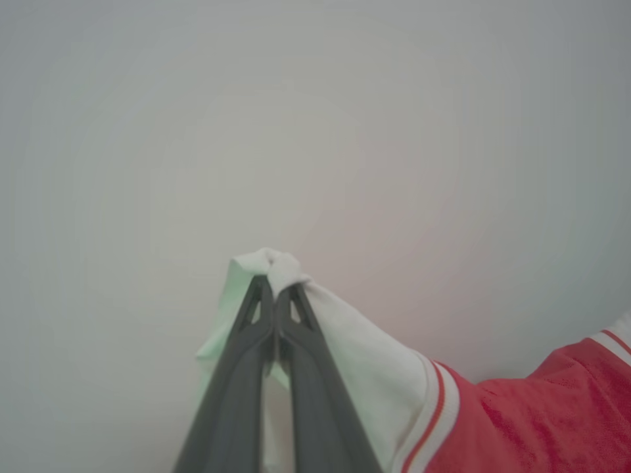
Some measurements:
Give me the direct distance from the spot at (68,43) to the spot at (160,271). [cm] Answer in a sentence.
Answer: Taking depth into account, the spot at (68,43) and the spot at (160,271) are 18.7 centimeters apart.
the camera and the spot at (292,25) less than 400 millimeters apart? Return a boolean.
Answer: true
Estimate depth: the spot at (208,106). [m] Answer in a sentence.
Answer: The distance between the lens and the spot at (208,106) is 0.247 meters.
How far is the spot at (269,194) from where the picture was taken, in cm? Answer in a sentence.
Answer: The spot at (269,194) sits 27.1 centimeters from the camera.
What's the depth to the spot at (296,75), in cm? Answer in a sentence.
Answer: The spot at (296,75) lies at roughly 27.4 centimeters from the camera.
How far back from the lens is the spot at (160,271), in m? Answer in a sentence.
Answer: Relative to the camera, the spot at (160,271) sits at a depth of 0.243 meters.
